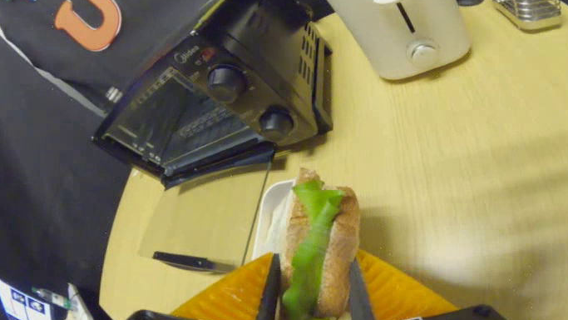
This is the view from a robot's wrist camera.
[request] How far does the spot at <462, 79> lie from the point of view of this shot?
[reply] 226 millimetres or so.
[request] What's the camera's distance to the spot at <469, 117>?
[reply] Looks like 206 millimetres.
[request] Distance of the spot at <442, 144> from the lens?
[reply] The spot at <442, 144> sits about 214 millimetres away.
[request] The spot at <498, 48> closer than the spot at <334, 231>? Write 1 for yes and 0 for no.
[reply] 0
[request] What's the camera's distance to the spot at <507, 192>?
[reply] Close to 155 millimetres.
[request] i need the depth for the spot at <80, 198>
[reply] The depth is 853 millimetres.
